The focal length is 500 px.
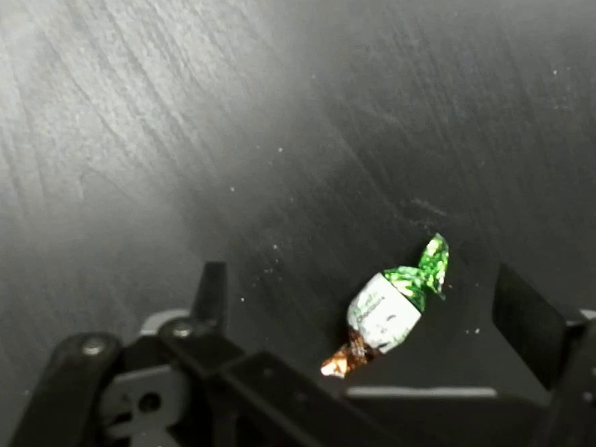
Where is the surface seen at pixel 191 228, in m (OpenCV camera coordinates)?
(-0.040, 0.002, 0.181)

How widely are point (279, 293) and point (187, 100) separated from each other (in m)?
0.078

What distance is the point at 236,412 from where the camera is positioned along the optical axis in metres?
0.090

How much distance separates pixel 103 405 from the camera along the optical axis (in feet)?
0.309

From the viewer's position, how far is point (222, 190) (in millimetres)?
179

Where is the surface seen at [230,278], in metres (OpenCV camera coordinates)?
(-0.025, 0.021, 0.184)

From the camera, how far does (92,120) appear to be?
0.576ft

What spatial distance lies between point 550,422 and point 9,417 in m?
0.195

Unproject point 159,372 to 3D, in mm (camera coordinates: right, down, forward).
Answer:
(-31, 33, 109)

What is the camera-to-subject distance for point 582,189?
0.180 meters

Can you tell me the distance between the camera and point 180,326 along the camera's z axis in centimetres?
11.3

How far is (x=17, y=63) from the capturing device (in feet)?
0.567

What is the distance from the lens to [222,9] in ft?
0.562

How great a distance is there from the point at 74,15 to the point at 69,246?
8.3cm

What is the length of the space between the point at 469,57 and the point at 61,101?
0.145 m

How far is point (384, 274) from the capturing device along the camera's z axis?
182 mm

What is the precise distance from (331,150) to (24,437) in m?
0.129

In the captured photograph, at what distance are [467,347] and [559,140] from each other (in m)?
0.080
